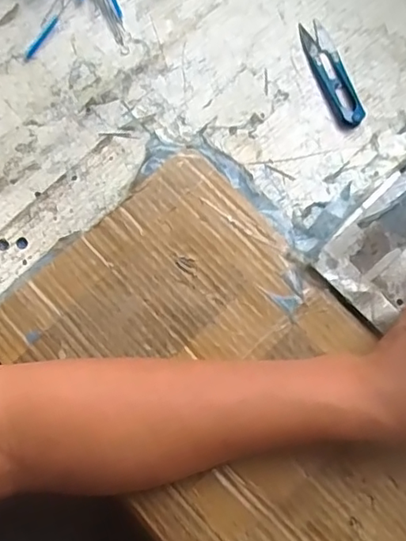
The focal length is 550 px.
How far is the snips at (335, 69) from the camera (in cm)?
45.1
